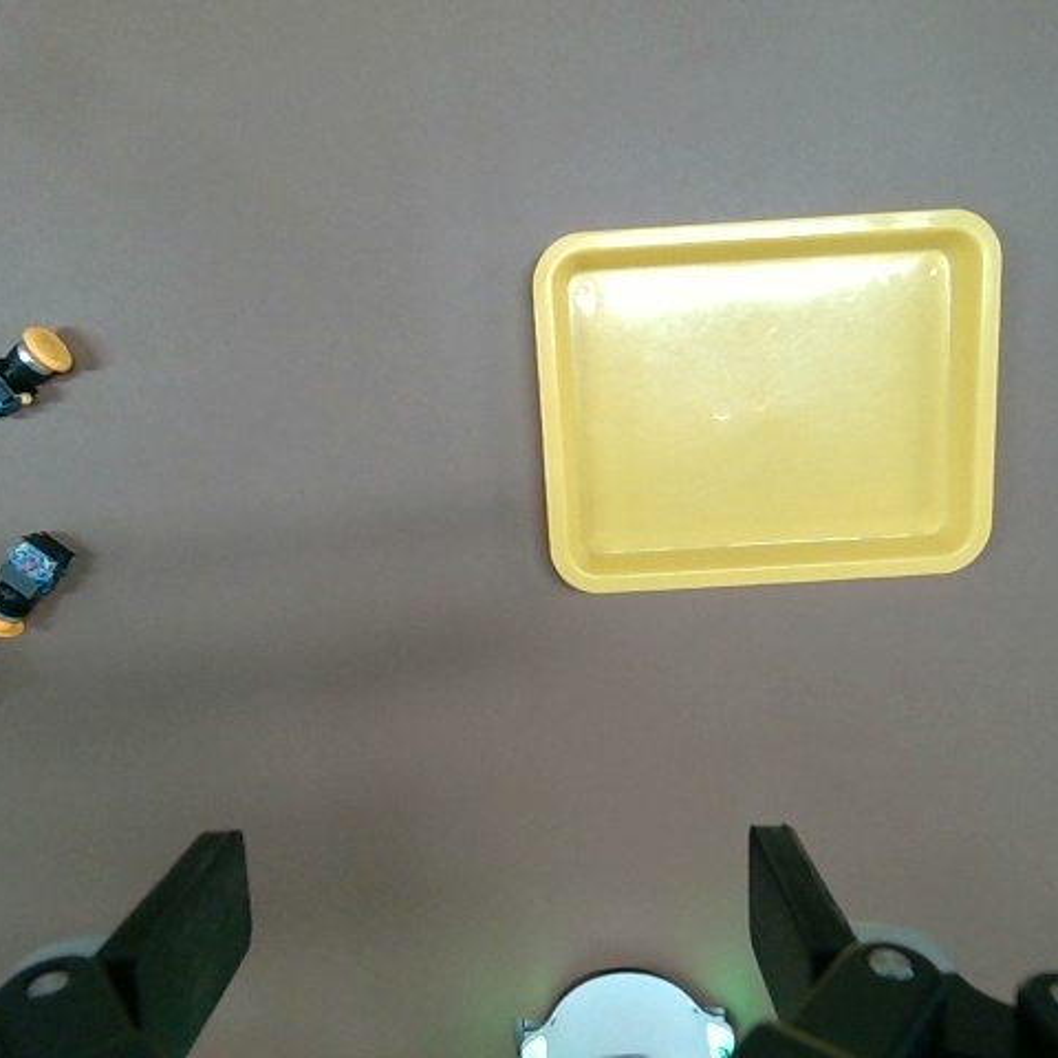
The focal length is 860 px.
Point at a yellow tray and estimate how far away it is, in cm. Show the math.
Position in the image: (765, 400)
Edges: (540, 416), (997, 388)
Span in the image = sqrt((997 - 540)^2 + (416 - 388)^2) = 458 px
True span: about 33.4 cm
Distance = focal length * true span / span in the image = 860 * 33.4 / 458 = 62.7 cm
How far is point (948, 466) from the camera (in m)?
0.651
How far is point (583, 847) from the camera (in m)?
0.724
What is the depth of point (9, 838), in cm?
73.0
